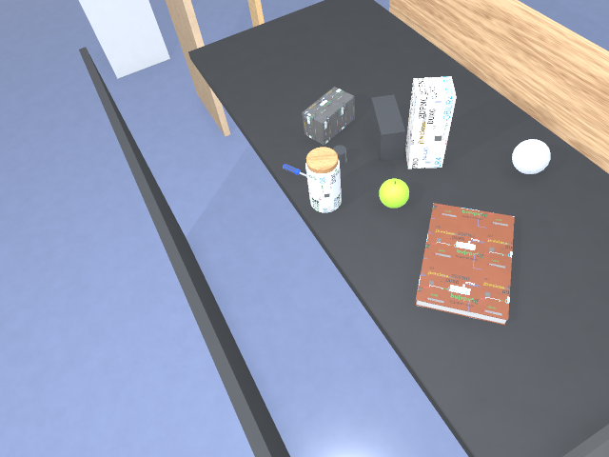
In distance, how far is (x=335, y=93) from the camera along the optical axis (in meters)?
1.13

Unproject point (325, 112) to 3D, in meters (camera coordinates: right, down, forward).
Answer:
(0.050, -0.272, 1.094)

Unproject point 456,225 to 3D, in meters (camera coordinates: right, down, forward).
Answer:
(0.305, -0.007, 0.933)

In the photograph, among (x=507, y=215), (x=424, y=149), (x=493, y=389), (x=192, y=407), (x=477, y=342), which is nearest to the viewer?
(x=493, y=389)

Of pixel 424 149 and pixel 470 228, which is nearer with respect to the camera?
pixel 470 228

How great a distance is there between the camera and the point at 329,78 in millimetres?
1284

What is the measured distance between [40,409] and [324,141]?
1.41 m

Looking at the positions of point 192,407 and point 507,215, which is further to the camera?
point 192,407

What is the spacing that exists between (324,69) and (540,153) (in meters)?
0.63

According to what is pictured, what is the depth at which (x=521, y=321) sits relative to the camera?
0.82 m

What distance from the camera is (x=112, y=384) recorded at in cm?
168.6

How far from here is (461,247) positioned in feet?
2.96

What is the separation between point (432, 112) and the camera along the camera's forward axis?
3.045ft

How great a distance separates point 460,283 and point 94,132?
229.0 centimetres

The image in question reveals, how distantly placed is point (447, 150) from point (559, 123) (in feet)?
1.29

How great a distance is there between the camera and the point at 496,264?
2.861 feet

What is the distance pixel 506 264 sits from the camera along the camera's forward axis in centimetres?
87.0
